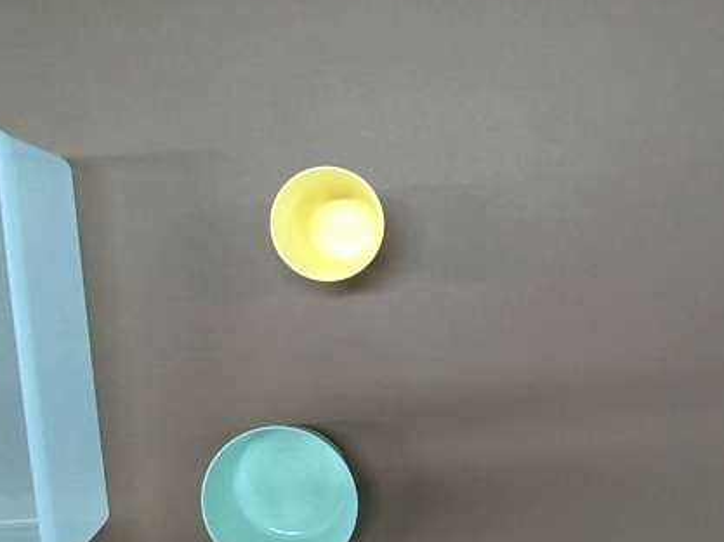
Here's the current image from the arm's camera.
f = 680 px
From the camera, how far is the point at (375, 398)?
550 millimeters.
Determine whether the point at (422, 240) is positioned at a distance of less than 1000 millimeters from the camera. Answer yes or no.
Yes.
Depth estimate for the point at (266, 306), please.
554 millimeters.
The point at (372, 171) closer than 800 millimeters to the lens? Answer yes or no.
Yes.
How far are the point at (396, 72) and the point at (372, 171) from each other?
78 millimeters.
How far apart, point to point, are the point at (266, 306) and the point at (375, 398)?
116 millimeters.
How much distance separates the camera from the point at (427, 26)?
527 millimeters.
